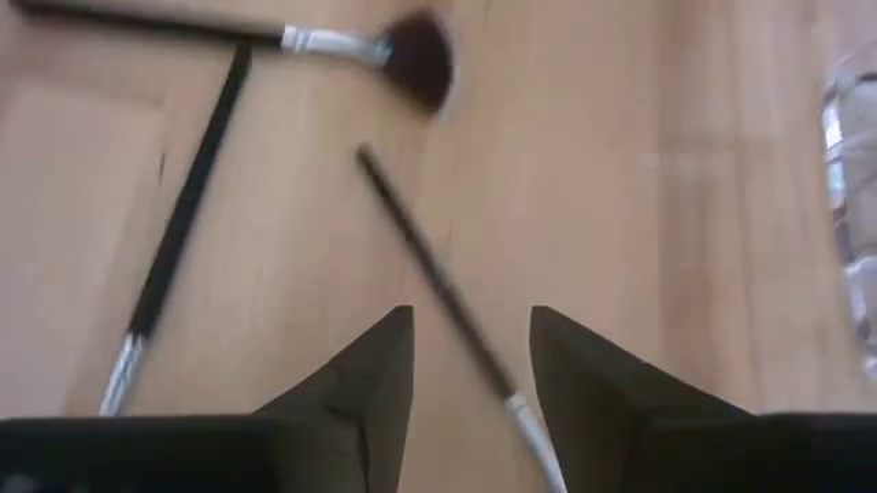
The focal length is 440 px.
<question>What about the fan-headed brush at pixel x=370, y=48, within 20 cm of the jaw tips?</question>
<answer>Yep</answer>
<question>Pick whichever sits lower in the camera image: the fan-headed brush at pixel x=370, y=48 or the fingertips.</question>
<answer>The fingertips are lower in the camera image.</answer>
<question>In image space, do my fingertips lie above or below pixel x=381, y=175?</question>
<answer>The fingertips appear below pixel x=381, y=175 in the image.</answer>
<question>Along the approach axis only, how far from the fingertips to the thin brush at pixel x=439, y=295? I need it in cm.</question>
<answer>5 cm from the fingertips.</answer>
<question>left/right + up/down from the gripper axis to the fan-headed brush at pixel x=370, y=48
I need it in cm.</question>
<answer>The gripper should go 4 cm to the left and 7 cm up.</answer>
